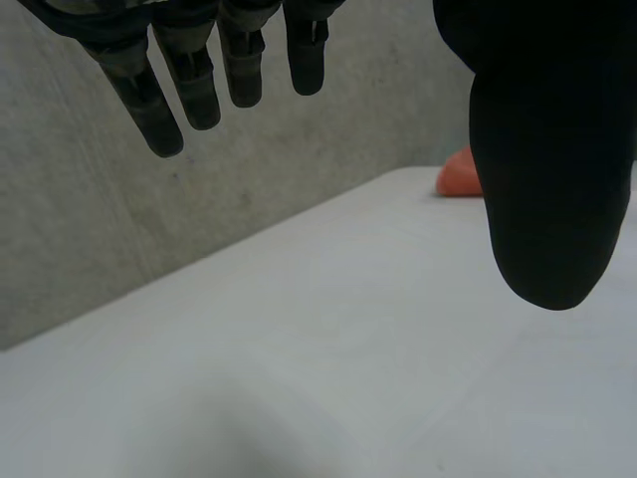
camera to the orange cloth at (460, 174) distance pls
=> The orange cloth at (460, 174) sits about 0.647 m away.
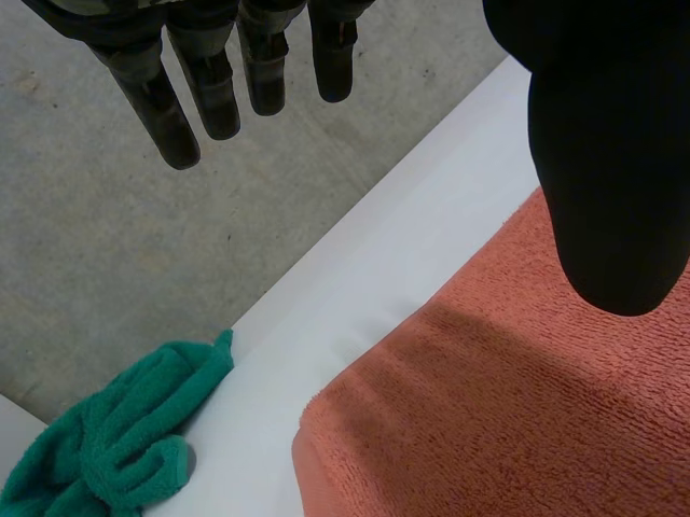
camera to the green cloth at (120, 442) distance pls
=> The green cloth at (120, 442) sits about 0.367 m away.
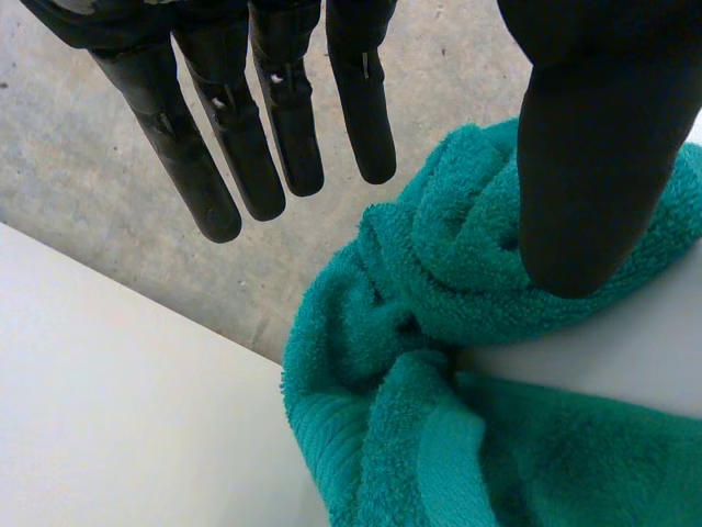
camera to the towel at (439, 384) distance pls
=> The towel at (439, 384) sits about 0.178 m away.
